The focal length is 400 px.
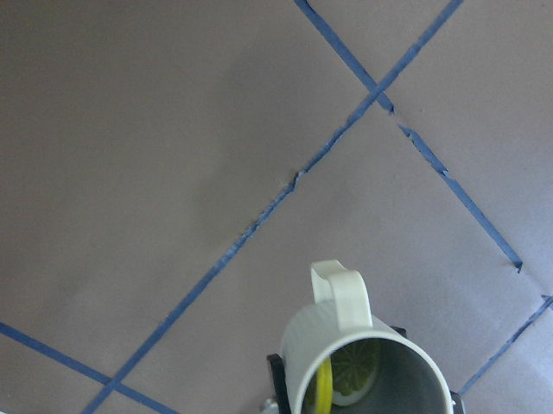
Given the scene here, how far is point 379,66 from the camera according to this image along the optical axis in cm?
38.3

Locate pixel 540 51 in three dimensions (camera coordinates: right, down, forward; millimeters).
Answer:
(279, -168, 423)

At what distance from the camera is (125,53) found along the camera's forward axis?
1.070 feet

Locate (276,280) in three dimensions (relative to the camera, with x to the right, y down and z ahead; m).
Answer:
(0.000, 0.076, 0.427)

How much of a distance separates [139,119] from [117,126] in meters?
0.02

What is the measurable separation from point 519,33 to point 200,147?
34.5cm

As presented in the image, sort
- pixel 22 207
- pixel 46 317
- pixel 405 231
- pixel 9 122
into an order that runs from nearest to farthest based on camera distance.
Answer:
pixel 9 122, pixel 22 207, pixel 46 317, pixel 405 231

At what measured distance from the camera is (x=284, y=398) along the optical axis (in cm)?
22.3

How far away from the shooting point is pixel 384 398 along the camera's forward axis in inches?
9.00

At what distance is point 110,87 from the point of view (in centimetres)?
33.1

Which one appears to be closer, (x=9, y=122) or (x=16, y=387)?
(x=9, y=122)

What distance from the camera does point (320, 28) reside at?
35.9 centimetres

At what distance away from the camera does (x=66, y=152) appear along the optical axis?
0.34 metres

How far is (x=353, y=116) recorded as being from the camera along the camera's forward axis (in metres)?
0.39

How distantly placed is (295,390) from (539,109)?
0.42 meters

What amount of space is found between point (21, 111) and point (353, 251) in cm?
33.7

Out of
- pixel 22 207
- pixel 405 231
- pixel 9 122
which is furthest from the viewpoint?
pixel 405 231

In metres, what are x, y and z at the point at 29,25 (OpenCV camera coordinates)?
(-0.188, -0.140, 0.304)

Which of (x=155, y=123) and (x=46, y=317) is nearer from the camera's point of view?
(x=155, y=123)

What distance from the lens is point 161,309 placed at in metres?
0.40

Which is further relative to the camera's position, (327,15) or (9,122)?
(327,15)

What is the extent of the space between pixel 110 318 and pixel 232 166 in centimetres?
19.2

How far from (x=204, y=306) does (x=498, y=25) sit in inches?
16.25
